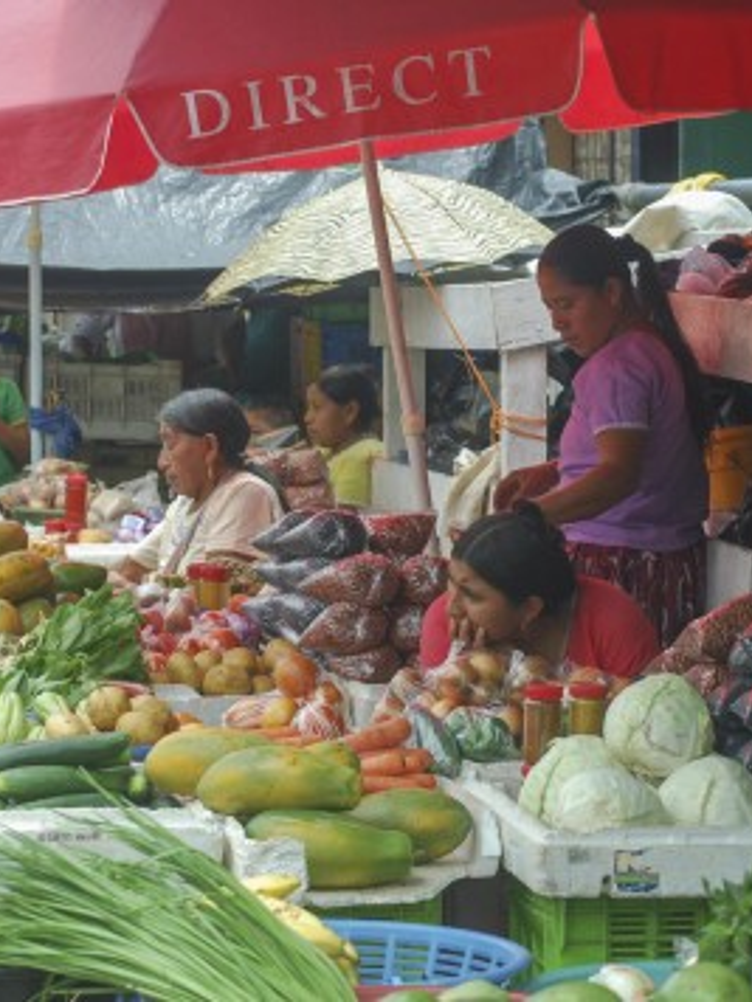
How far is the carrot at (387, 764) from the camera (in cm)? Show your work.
Edges: (360, 763), (408, 763)
Actual span ~ 10.3 cm
Apparent span = 408 - 360 = 48 px
Focal length ~ 2310 px
Distance = focal length * actual span / apparent span = 2310 * 10.3 / 48 = 495.7 cm
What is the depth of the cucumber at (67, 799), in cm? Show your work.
Edges: (19, 804), (112, 799)
Actual span ~ 18.9 cm
Apparent span = sqrt((112 - 19)**2 + (804 - 799)**2) = 93 px
Distance = focal length * actual span / apparent span = 2310 * 18.9 / 93 = 469.5 cm
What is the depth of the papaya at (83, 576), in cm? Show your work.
Edges: (52, 576), (107, 579)
Actual span ~ 18.8 cm
Apparent span = sqrt((107 - 52)**2 + (579 - 576)**2) = 55 px
Distance = focal length * actual span / apparent span = 2310 * 18.8 / 55 = 789.6 cm
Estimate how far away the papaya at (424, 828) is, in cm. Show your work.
Edges: (351, 815), (471, 815)
Actual span ~ 23.6 cm
Apparent span = 471 - 351 = 120 px
Distance = focal length * actual span / apparent span = 2310 * 23.6 / 120 = 454.3 cm
